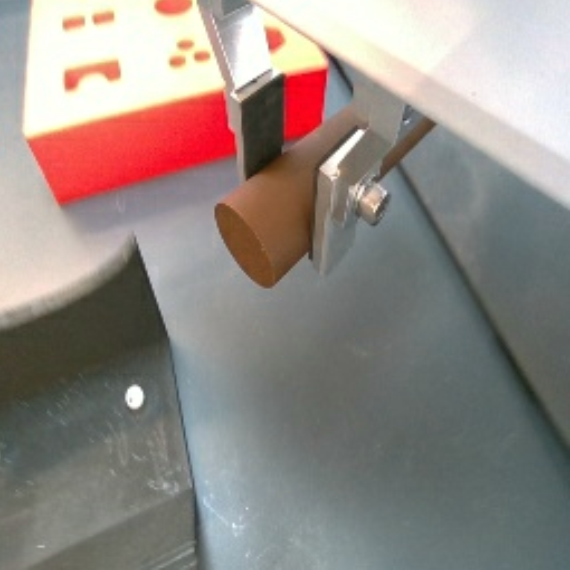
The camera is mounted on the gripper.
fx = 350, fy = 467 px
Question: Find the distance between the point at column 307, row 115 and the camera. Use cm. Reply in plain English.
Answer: In camera coordinates, the point at column 307, row 115 has a depth of 30.7 centimeters.

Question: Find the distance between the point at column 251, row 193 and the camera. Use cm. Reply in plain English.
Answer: In camera coordinates, the point at column 251, row 193 has a depth of 12.7 centimeters.

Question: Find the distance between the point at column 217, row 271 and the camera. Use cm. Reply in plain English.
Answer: In camera coordinates, the point at column 217, row 271 has a depth of 25.0 centimeters.

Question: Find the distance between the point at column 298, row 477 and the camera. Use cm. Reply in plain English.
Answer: In camera coordinates, the point at column 298, row 477 has a depth of 19.3 centimeters.

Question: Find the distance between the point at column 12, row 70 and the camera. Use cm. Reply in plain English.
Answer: In camera coordinates, the point at column 12, row 70 has a depth of 34.4 centimeters.

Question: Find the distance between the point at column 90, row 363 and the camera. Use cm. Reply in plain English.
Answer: In camera coordinates, the point at column 90, row 363 has a depth of 20.2 centimeters.

